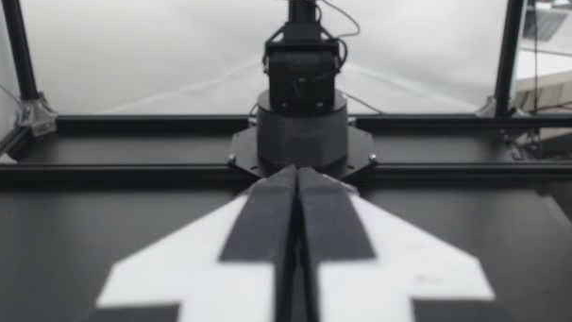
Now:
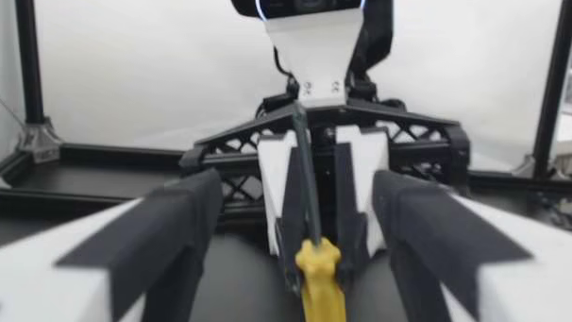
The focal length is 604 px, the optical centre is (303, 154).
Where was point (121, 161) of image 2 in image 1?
[114, 129]
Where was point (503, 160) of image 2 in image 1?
[469, 101]
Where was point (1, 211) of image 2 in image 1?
[11, 186]
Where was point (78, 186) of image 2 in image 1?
[78, 156]
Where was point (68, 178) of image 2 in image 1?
[68, 149]
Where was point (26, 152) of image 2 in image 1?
[26, 127]
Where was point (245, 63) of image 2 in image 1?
[223, 28]
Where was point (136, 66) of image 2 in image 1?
[119, 38]
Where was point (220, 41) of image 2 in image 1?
[197, 8]
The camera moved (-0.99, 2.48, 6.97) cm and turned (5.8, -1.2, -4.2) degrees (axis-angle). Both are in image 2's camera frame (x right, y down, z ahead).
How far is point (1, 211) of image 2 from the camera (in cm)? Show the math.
Same point in image 1: (11, 186)
Lens distortion: small
With the camera's turn undone = (11, 186) rotated by (-5.8, 1.2, 4.2) degrees = (20, 226)
Parallax in x = 20 - 1 = 19 px
Pixels from centre = 20 - 303 = -283 px
Depth = (focal length * move right - pixels from centre * move ahead) / parallax = (604 * (-0.99) - (-283) * 6.97) / 19 = (-597.96 - (-1972.51)) / 19 = 1374.55 / 19 = 72.3 cm
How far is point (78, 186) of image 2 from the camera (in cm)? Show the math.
Same point in image 1: (78, 156)
Lens distortion: small
With the camera's turn undone = (78, 156) rotated by (-5.8, 1.2, 4.2) degrees = (90, 201)
Parallax in y = 201 - 186 = 15 px
Pixels from centre = 201 - 154 = 47 px
Depth = (focal length * move down - pixels from centre * move ahead) / parallax = (604 * 2.48 - 47 * 6.97) / 15 = (1497.92 - 327.59) / 15 = 1170.33 / 15 = 78.0 cm
